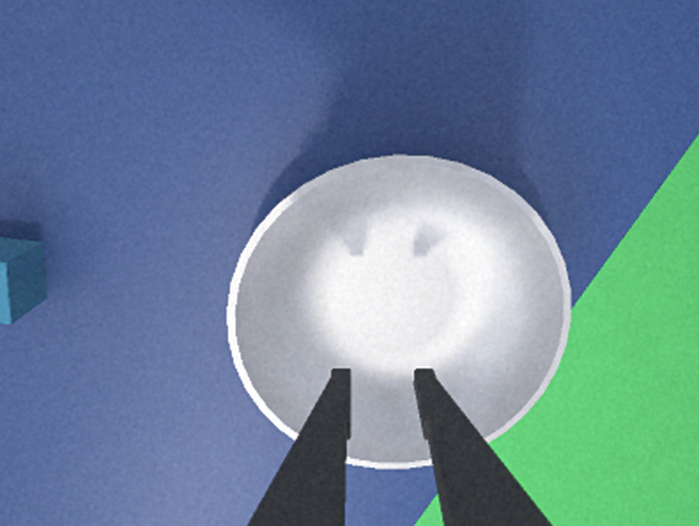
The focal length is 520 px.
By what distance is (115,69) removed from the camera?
215 mm

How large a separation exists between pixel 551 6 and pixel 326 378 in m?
0.190

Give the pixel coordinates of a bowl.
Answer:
[400,301]

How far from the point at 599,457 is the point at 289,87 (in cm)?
130.9

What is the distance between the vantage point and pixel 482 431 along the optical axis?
0.237 metres

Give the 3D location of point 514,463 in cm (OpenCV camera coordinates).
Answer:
(39.3, 47.7, 123.8)

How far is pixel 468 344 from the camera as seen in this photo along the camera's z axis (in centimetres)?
25.1

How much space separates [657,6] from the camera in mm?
207

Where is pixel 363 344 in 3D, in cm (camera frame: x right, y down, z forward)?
(0.7, 3.9, 25.3)

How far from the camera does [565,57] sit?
21.3cm

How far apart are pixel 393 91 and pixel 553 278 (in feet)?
0.338

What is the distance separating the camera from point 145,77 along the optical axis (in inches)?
8.51

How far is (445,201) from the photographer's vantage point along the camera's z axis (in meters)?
0.221

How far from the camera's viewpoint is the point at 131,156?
8.93 inches

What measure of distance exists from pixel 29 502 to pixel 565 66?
1.129ft
